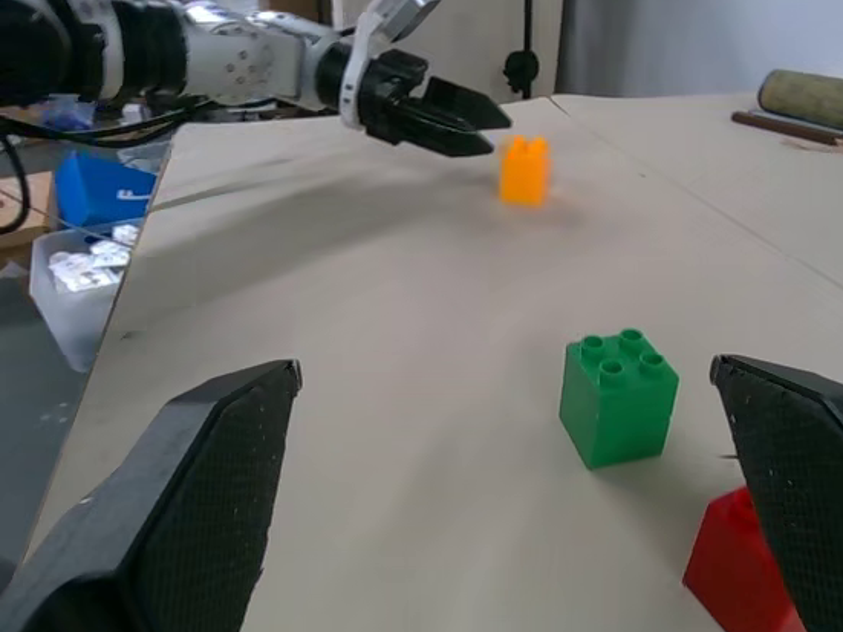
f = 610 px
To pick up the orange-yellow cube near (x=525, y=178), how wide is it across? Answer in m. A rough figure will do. roughly 0.03 m
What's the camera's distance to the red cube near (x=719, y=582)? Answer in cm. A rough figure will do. roughly 17 cm
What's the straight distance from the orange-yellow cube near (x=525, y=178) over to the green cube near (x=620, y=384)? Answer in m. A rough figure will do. roughly 0.26 m
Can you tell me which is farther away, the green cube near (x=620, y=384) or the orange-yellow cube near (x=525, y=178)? the orange-yellow cube
